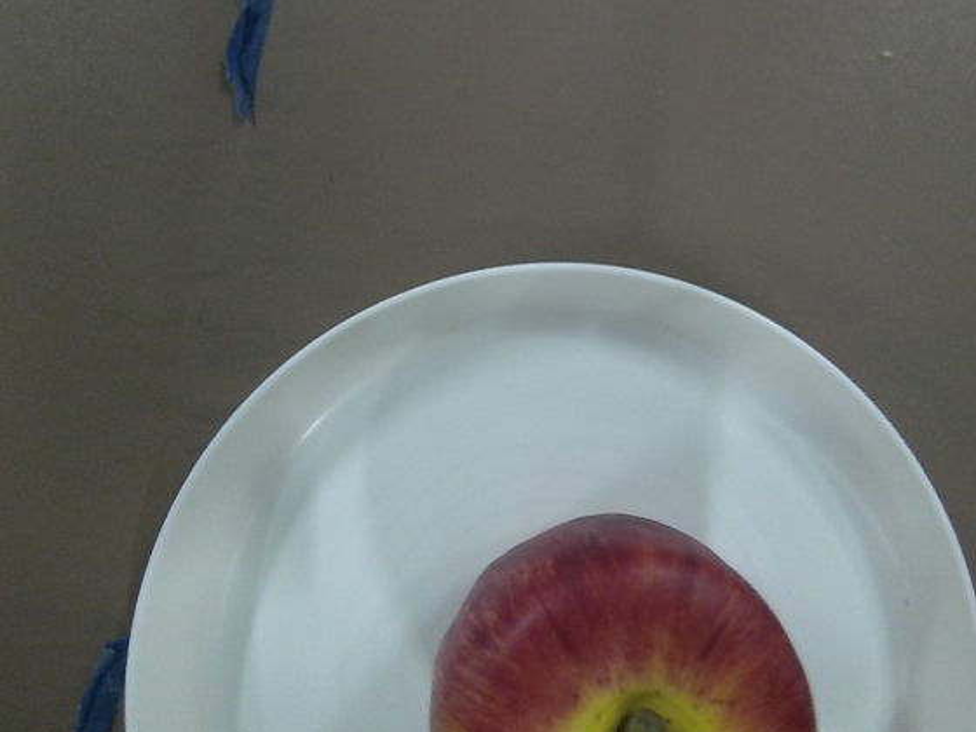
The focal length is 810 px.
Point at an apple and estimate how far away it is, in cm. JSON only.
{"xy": [610, 626], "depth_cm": 14.4}
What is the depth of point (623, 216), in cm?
20.3
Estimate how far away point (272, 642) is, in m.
0.186
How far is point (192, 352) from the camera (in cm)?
19.9
